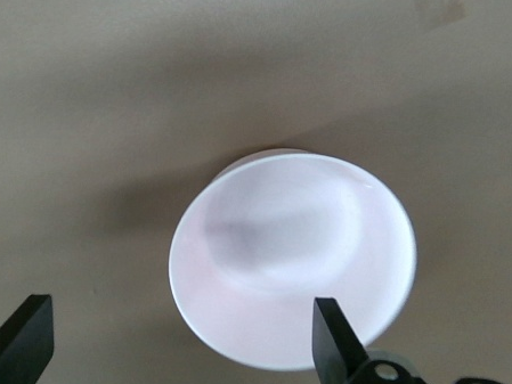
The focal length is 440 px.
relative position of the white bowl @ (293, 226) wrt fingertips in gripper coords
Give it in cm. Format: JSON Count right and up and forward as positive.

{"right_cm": 5.6, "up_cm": 0.5, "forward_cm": 8.8}

